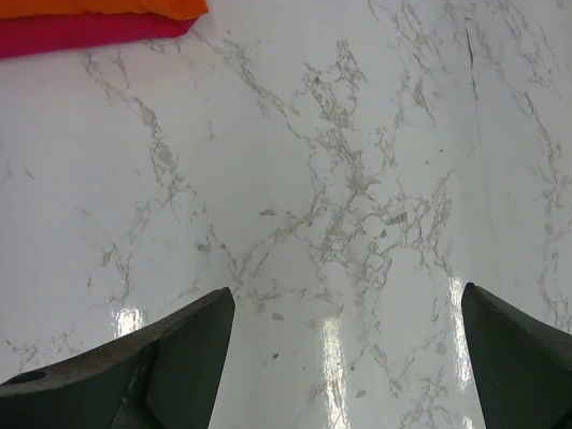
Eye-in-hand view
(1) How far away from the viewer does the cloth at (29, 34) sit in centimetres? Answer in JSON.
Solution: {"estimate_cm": 30.4}
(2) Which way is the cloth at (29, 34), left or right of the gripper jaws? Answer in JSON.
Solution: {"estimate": "left"}
